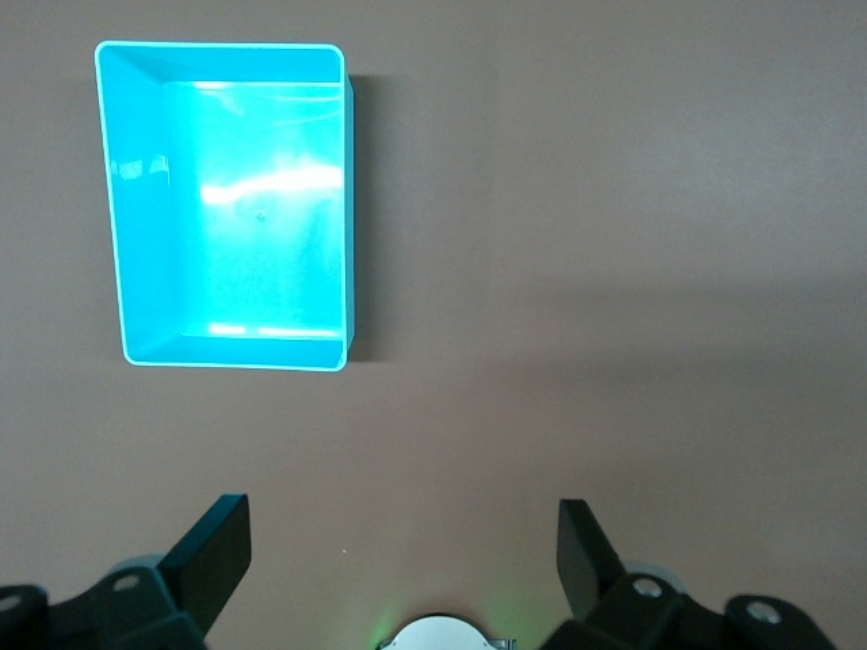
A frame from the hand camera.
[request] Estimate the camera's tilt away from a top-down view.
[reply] 11°
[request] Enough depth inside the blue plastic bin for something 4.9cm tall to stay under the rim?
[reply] Yes
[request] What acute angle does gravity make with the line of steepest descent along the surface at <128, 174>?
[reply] 2°
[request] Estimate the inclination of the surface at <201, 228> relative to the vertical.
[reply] 90°
